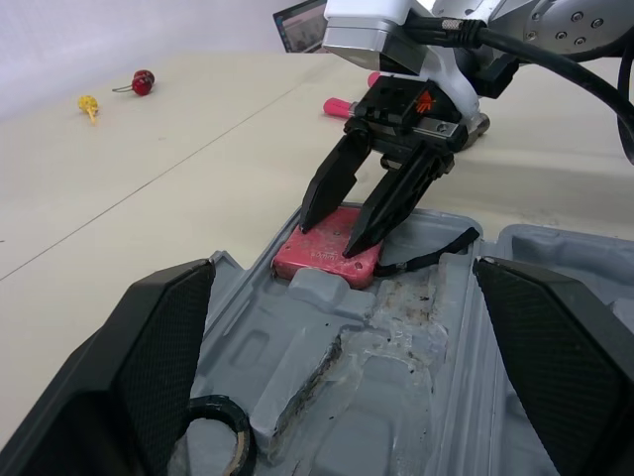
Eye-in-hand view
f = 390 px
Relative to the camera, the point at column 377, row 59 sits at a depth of 0.183 m.
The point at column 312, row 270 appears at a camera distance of 0.216 m.
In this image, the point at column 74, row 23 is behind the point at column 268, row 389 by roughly 0.479 m.
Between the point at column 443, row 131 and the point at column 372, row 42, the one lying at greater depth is the point at column 443, row 131.
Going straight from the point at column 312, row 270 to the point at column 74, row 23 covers 0.696 m.
